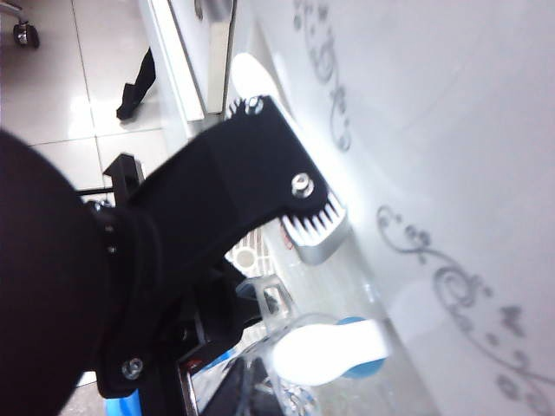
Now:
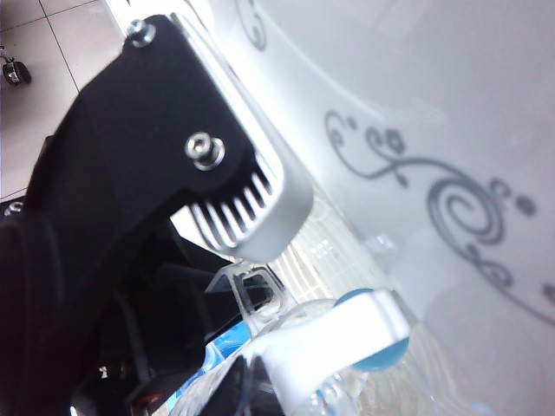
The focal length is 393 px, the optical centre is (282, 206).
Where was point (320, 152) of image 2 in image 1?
[365, 224]
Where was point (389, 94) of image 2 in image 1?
[430, 215]
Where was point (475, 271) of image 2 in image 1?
[452, 319]
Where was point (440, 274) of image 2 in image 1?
[429, 317]
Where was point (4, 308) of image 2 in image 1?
[120, 276]
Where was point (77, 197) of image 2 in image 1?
[190, 210]
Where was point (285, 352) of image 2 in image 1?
[309, 349]
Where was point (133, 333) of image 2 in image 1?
[195, 313]
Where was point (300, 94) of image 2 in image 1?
[365, 187]
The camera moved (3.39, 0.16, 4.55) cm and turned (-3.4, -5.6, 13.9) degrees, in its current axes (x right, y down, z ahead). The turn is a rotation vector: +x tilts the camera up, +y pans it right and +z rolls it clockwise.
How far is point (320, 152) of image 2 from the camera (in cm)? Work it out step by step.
Match in image 1: (365, 224)
Lens distortion: small
With the camera's turn undone = (365, 224) rotated by (3.4, 5.6, -13.9) degrees = (405, 175)
Disparity in x = 405 - 320 = 85 px
Pixels from centre = 405 - 282 = 123 px
Depth = (focal length · move right - pixels from centre · move ahead) / disparity = (393 · 3.39 - 123 · 4.55) / 85 = (1332.27 - 559.65) / 85 = 772.62 / 85 = 9.1 cm
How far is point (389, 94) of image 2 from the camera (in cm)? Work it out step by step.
Match in image 1: (430, 215)
Lens distortion: small
With the camera's turn undone = (430, 215) rotated by (3.4, 5.6, -13.9) degrees = (471, 149)
Disparity in x = 471 - 389 = 82 px
Pixels from centre = 471 - 282 = 189 px
Depth = (focal length · move right - pixels from centre · move ahead) / disparity = (393 · 3.39 - 189 · 4.55) / 82 = (1332.27 - 859.95) / 82 = 472.32 / 82 = 5.8 cm
